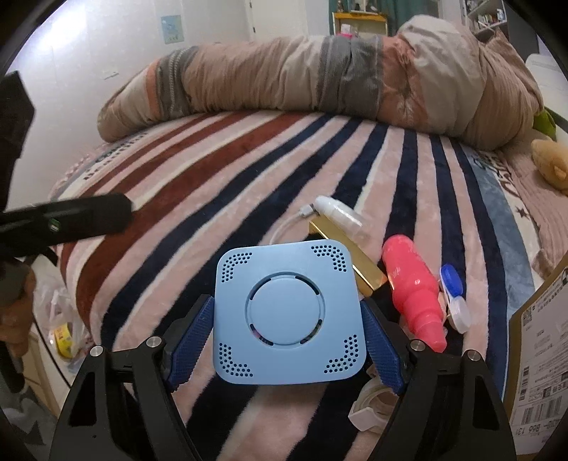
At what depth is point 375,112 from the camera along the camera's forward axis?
430 mm

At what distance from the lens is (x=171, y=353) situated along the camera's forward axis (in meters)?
0.065

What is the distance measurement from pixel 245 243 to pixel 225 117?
1.609 ft

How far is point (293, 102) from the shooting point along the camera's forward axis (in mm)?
484

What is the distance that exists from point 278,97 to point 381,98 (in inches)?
10.11

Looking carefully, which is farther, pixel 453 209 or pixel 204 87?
pixel 204 87

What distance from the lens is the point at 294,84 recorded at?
0.432 metres

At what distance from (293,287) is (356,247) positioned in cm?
8.8

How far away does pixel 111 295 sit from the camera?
172mm

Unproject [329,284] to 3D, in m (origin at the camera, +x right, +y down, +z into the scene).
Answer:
(0.024, 0.022, 0.111)

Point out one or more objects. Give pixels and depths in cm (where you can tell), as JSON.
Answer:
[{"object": "bar", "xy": [369, 273], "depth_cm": 15.7}, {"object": "carton", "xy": [543, 355]}, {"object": "bigger bottle", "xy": [414, 294], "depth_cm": 10.9}, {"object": "square box", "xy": [287, 315], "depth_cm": 10.4}, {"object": "bed", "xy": [249, 170], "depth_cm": 30.2}]

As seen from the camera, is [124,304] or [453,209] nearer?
[124,304]

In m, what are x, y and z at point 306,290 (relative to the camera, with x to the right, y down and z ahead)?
(0.012, 0.025, 0.110)

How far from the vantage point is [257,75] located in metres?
0.436

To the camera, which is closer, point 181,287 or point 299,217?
point 181,287

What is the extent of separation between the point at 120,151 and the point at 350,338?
758 mm

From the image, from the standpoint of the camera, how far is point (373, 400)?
92mm

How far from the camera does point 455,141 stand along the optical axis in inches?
15.57
